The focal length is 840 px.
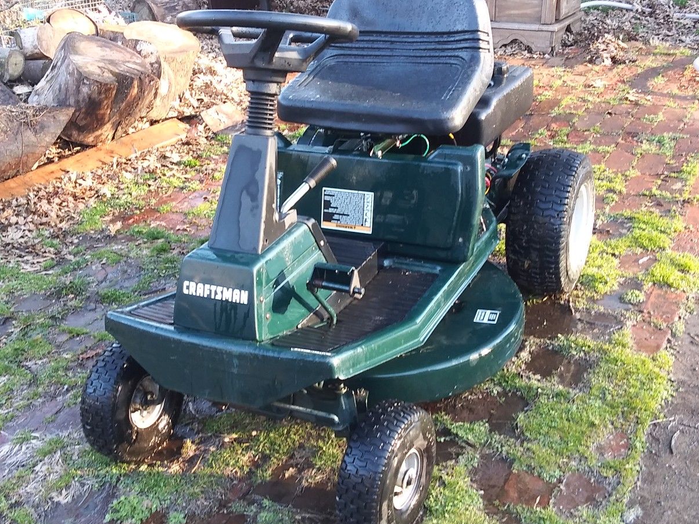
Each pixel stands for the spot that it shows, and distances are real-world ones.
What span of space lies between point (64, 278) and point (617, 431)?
274 centimetres

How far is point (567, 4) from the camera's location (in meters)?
7.71

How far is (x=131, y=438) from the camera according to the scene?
266 cm

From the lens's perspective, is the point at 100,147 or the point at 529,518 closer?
the point at 529,518

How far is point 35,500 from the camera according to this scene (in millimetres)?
2635

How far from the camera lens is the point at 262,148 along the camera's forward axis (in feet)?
7.60

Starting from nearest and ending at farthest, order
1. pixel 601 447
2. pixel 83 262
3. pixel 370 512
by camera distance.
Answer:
pixel 370 512 → pixel 601 447 → pixel 83 262

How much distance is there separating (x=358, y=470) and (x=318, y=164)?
42.9 inches

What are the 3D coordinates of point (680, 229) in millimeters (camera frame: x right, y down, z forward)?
(1661, -162, 4259)

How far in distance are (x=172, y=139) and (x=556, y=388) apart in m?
3.97

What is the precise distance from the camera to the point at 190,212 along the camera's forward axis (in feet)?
16.2

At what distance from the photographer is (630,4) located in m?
8.88

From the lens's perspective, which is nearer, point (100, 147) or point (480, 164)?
point (480, 164)

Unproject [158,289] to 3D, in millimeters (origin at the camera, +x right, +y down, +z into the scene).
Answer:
(-919, 133, 3990)

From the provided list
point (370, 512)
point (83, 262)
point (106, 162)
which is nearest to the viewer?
point (370, 512)

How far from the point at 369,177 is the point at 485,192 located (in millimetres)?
457

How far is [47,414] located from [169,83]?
3.67 m

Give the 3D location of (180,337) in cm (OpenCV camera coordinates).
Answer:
(-46, 21, 227)

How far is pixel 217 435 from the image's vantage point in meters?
2.91

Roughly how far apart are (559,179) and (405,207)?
0.79 meters

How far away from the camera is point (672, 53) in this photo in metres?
7.44

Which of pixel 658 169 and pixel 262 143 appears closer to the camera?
pixel 262 143

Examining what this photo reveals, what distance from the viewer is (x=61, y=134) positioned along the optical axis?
5.56 meters
